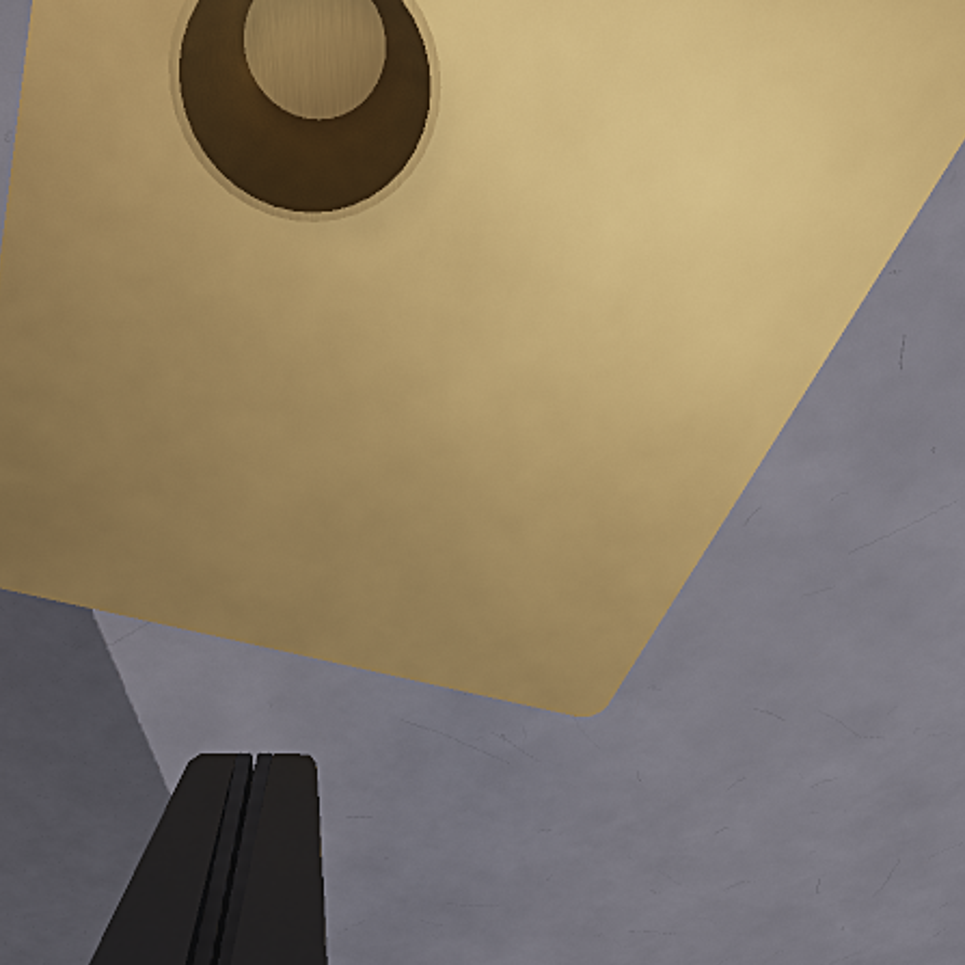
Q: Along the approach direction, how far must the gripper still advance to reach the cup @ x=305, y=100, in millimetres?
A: 308 millimeters
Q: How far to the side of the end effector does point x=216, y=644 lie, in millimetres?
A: 92 millimeters left
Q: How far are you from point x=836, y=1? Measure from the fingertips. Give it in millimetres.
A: 367 millimeters
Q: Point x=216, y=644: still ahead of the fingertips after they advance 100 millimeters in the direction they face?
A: yes
